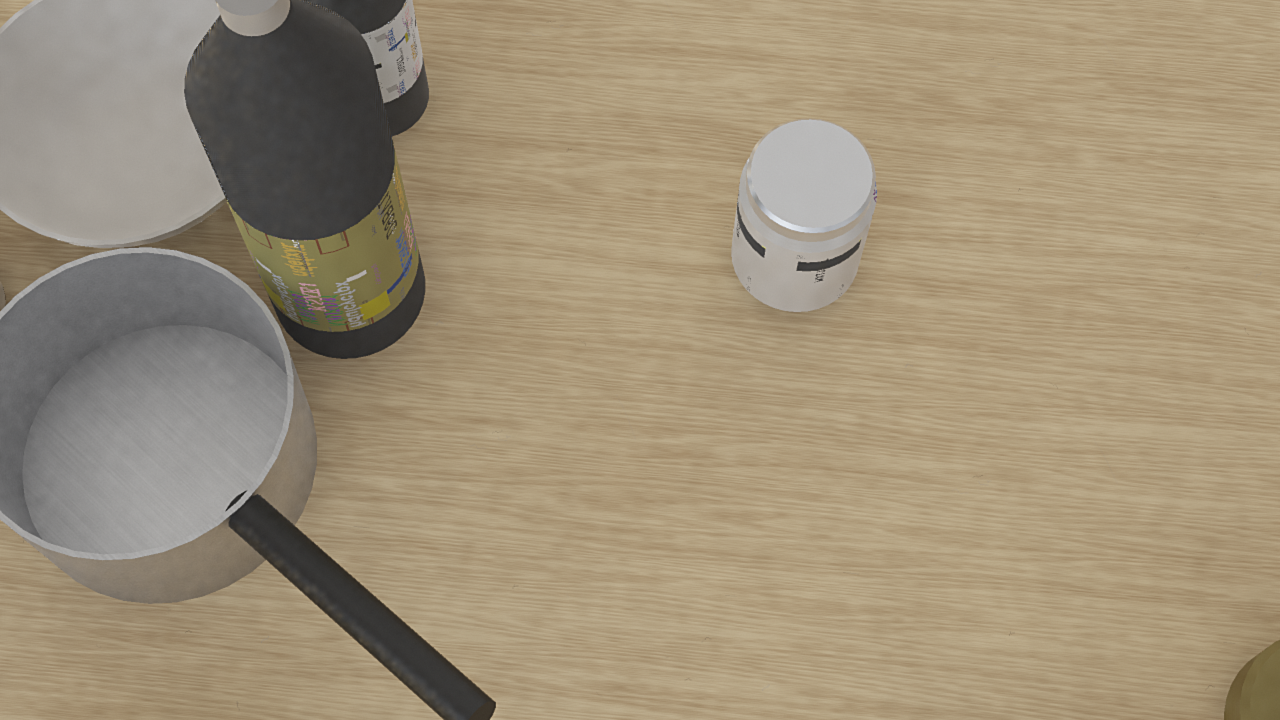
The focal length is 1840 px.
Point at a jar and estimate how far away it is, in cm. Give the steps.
Location: (803, 214)
Edges: (738, 198), (867, 231)
Size in pixels = √((867 − 738)² + (231 − 198)²) = 133 px
Physical size ≈ 7.1 cm
Depth = focal length × physical size ÷ size in pixels = 1840 × 7.1 ÷ 133 = 98.2 cm
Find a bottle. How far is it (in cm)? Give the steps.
Location: (309, 171)
Edges: (224, 194), (395, 153)
Size in pixels = √((395 − 224)² + (194 − 153)²) = 176 px
Physical size ≈ 8.4 cm
Depth = focal length × physical size ÷ size in pixels = 1840 × 8.4 ÷ 176 = 87.8 cm
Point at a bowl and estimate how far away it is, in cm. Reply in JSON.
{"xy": [103, 121], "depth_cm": 110.0}
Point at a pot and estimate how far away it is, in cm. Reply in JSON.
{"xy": [167, 445], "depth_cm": 102.4}
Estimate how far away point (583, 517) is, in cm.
101.5
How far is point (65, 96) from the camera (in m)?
1.097
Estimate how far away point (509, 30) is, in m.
1.131
